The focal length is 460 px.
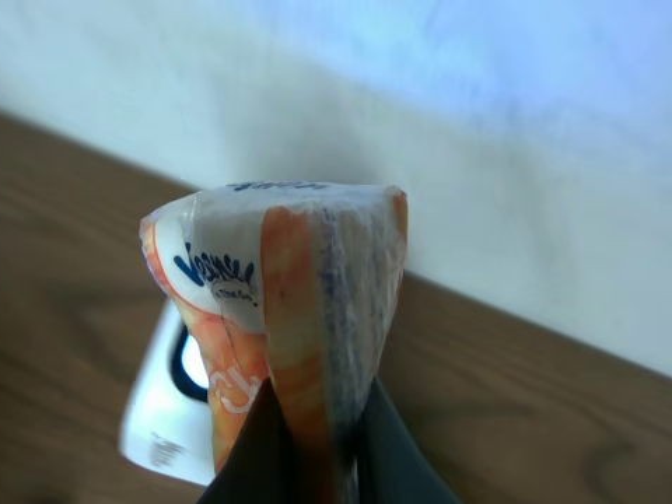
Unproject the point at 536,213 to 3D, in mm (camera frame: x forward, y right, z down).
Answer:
(238, 103, -20)

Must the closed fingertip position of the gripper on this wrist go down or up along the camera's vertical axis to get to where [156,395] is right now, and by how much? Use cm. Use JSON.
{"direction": "down", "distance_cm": 1.9}

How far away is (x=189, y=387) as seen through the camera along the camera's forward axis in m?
0.169

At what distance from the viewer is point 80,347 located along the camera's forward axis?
0.225 metres

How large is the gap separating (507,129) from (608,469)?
238mm

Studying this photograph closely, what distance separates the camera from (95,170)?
27.4cm

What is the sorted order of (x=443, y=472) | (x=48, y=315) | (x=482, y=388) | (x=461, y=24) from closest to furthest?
(x=461, y=24) < (x=48, y=315) < (x=443, y=472) < (x=482, y=388)

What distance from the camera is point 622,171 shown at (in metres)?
0.207

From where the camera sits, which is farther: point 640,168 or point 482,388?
point 482,388

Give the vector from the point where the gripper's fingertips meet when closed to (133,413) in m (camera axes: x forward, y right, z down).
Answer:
(0.069, -0.069, 0.025)

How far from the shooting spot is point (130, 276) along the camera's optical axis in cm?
25.3

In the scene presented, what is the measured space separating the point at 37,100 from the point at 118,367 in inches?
6.14

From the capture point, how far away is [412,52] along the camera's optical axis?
0.181 m

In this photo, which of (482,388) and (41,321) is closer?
(41,321)

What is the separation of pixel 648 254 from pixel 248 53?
225 mm

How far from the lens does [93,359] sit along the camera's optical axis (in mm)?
225

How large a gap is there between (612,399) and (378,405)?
0.324 metres

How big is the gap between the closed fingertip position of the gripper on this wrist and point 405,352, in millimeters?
204

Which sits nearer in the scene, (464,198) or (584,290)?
(464,198)

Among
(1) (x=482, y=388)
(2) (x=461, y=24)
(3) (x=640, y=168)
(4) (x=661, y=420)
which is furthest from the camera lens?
(4) (x=661, y=420)

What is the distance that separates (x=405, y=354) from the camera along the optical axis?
0.289 metres

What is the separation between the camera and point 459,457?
0.268 m

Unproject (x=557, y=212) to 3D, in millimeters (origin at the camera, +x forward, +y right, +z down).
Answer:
(234, 111, -20)

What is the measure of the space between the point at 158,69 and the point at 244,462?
203 millimetres

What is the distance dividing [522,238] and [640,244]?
0.183 feet

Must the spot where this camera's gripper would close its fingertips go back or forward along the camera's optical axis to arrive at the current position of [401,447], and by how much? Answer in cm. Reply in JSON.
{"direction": "back", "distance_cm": 3.0}

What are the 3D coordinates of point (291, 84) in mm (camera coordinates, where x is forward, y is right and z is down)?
(204, -20, -76)
